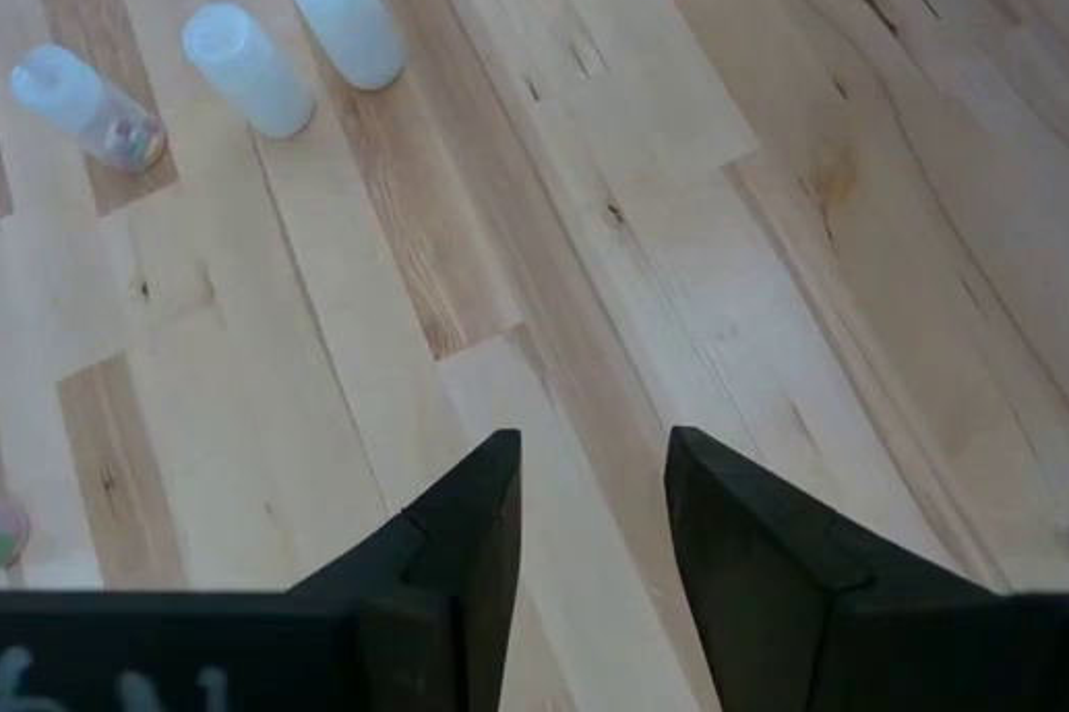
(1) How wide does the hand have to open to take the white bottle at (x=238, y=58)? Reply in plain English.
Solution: 0.031 metres or so.
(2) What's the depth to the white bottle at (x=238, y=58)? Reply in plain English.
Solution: It's roughly 0.283 metres from the lens.
